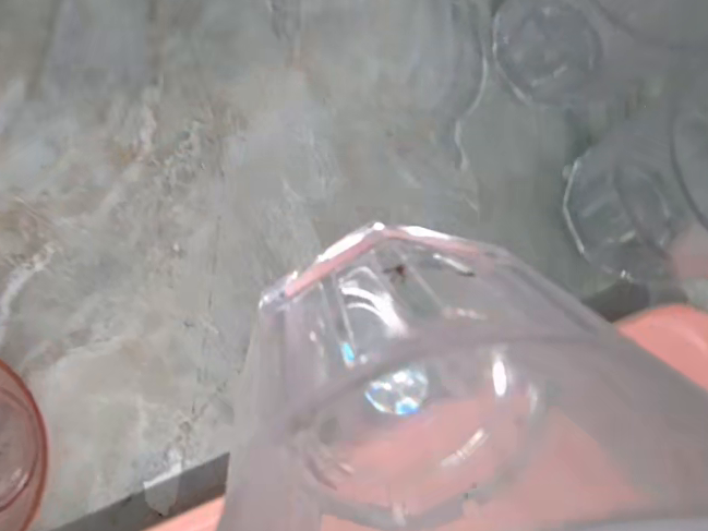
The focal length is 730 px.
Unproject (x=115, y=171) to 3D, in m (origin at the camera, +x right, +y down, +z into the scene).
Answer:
(-0.116, -0.042, 0.336)

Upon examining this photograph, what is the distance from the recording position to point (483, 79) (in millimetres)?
401

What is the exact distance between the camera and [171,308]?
335 millimetres

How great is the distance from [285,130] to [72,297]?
0.129 m

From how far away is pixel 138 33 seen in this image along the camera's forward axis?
13.77 inches

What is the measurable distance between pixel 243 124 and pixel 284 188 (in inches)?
1.41

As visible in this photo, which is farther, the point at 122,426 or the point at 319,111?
the point at 319,111

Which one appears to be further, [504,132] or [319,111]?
[504,132]

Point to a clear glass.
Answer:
[585,505]

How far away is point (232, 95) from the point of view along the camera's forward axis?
1.179ft

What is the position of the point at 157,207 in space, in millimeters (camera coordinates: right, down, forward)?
(-95, -26, 340)

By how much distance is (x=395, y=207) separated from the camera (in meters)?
0.375

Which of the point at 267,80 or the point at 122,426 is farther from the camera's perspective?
the point at 267,80

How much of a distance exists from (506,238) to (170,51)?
189mm

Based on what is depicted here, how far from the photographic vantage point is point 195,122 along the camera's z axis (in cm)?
35.2

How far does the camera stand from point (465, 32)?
1.322ft

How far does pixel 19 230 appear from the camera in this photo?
31.9 cm

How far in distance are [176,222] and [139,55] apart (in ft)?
0.273
